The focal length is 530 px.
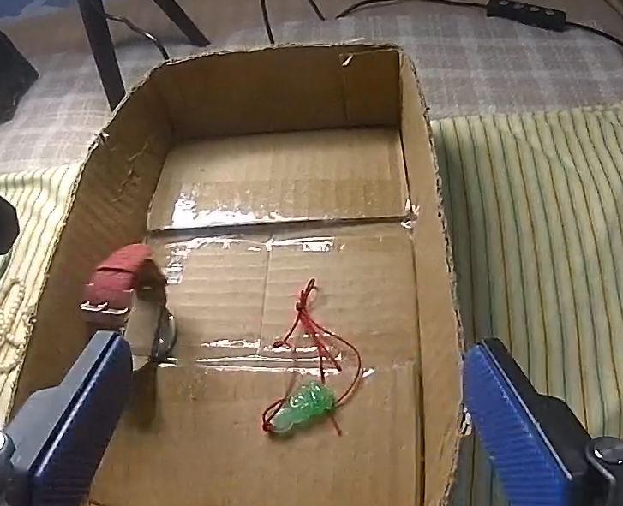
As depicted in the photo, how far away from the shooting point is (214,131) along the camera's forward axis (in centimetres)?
34.2

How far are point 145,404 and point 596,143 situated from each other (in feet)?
1.00

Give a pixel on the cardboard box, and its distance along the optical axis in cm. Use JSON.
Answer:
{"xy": [430, 201], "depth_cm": 23.8}

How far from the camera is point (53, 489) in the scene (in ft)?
0.24

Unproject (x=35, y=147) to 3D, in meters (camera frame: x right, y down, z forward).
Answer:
(-0.222, -0.081, 0.377)

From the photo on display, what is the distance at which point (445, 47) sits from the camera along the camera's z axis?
382 mm

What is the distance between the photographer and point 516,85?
0.35 m

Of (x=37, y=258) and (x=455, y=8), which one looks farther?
(x=455, y=8)

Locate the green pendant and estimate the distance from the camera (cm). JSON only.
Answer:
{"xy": [303, 404], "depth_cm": 23.1}

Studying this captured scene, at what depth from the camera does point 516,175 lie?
296mm

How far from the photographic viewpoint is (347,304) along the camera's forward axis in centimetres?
26.6

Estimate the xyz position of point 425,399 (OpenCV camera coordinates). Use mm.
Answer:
(51, 66, 227)

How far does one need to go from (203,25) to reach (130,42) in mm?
74

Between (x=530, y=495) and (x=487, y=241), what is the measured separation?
0.683 feet

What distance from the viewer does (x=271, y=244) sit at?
0.29 meters

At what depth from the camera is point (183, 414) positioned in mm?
240

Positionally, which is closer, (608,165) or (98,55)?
(608,165)

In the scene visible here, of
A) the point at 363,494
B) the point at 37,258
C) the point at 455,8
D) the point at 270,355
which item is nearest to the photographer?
the point at 363,494

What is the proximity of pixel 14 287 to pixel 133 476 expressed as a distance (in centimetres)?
15.8
